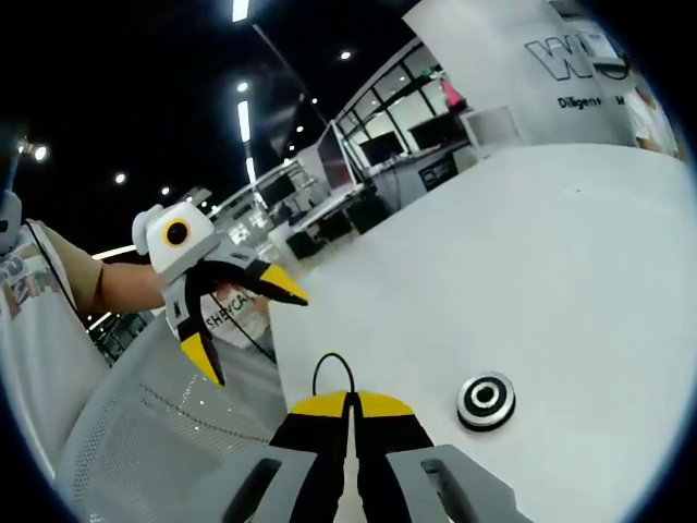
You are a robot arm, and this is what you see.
Input: How far is the spot at pixel column 307, row 340 from me, looking through this camera, in centimetres? Just the number.
Output: 32.7
Input: Report the depth value at the spot at pixel column 426, row 442. [centimetres] Just the number.
Output: 5.7
Input: how far away is the spot at pixel column 174, row 218 from the camera in this shot
[centimetres] Just the number.
Output: 16.7
